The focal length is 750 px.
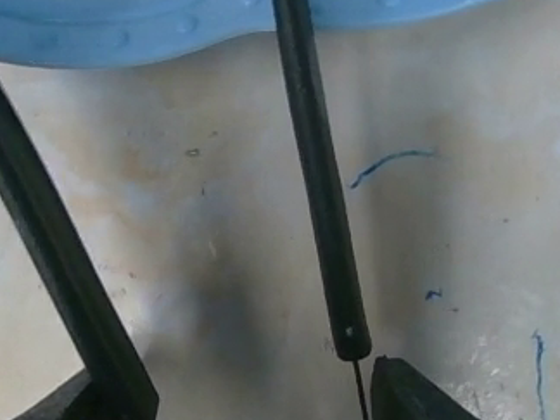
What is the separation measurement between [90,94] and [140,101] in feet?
0.035

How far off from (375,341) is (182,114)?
6.1cm

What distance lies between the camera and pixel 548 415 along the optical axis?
0.149 meters

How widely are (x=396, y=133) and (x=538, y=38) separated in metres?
0.034

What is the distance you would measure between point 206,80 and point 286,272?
42mm

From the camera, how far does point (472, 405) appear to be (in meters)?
0.150

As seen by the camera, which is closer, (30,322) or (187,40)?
(187,40)

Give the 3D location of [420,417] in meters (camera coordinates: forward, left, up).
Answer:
(0.109, -0.021, -0.031)

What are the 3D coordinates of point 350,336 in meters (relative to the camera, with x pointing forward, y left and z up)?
(0.149, -0.014, -0.025)

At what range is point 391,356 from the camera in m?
0.151

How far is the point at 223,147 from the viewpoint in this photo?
154 mm

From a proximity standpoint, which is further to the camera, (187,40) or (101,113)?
(101,113)

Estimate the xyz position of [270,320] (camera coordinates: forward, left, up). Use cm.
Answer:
(15.2, 0.2, -2.3)

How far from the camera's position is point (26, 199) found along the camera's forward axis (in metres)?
0.112

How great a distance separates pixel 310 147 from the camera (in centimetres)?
15.0

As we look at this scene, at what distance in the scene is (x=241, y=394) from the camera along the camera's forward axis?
152mm

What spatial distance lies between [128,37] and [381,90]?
2.00 inches

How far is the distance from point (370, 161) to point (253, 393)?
2.09 inches

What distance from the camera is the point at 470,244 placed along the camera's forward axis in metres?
0.151

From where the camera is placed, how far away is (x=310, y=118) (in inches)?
5.82
